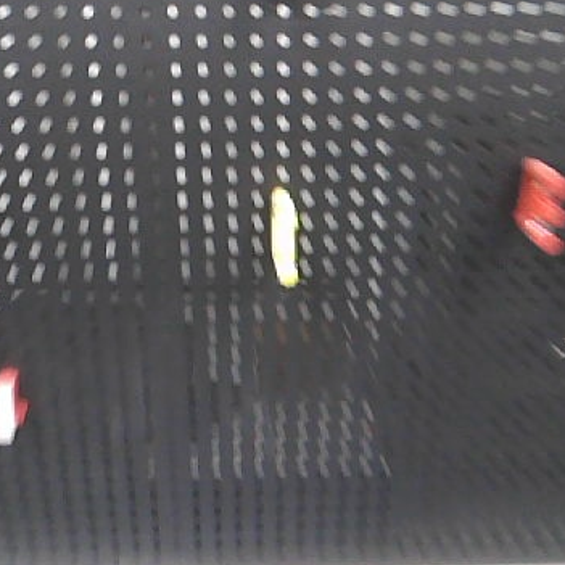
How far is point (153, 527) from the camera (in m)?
0.61
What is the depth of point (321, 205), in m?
0.50
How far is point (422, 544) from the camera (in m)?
0.63
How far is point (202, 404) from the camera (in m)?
0.56
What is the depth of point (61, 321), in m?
0.53
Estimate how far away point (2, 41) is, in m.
0.45
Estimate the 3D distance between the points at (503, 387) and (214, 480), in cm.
21.9
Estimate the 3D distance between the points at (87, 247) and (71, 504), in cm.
20.8
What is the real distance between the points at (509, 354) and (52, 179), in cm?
32.6
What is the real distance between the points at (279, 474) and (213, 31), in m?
0.31
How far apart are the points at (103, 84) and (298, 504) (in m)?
0.33
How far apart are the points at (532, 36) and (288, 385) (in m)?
0.27
